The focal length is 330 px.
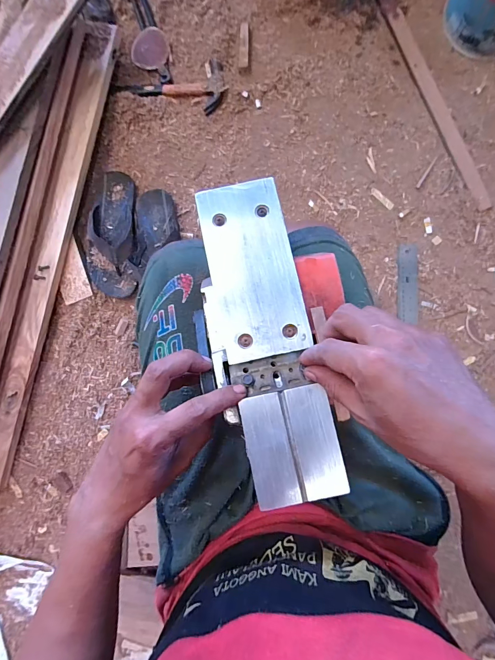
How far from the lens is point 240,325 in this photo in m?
0.290

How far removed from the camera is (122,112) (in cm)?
77.5

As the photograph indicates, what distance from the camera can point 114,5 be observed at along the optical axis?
81.2cm

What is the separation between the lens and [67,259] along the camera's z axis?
0.748m

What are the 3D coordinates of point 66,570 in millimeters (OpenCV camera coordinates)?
(-151, 200, 275)

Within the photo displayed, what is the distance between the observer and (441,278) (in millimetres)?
708

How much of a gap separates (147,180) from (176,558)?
2.447 feet

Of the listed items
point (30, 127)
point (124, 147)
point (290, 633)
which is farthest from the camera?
point (124, 147)

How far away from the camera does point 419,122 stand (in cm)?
72.6

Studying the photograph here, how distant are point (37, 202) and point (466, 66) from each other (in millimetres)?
994

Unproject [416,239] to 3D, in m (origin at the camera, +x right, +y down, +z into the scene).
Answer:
(0.366, -0.195, 0.713)

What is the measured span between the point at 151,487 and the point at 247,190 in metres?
0.270

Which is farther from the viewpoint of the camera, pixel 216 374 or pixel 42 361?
pixel 42 361

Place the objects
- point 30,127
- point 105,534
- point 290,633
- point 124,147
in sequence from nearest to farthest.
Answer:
point 290,633 < point 105,534 < point 30,127 < point 124,147

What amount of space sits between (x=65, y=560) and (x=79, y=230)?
0.692 meters

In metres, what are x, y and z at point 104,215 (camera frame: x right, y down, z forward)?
(-0.325, -0.259, 0.747)

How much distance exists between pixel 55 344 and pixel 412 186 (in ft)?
2.884

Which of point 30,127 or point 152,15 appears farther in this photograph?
point 152,15

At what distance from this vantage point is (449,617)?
27.44 inches

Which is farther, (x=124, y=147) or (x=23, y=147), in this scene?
(x=124, y=147)

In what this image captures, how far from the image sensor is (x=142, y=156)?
0.789 metres

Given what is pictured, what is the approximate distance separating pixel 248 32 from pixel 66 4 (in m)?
0.380

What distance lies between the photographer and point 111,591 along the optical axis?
305mm
